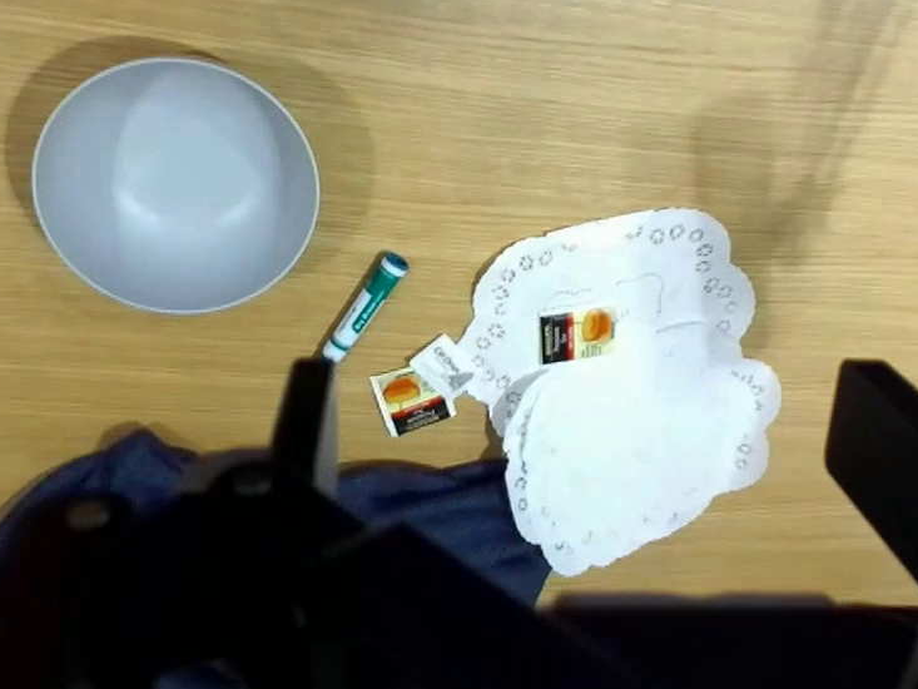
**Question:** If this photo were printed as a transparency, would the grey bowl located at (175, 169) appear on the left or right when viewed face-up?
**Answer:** left

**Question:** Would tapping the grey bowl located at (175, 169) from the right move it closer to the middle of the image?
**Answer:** no

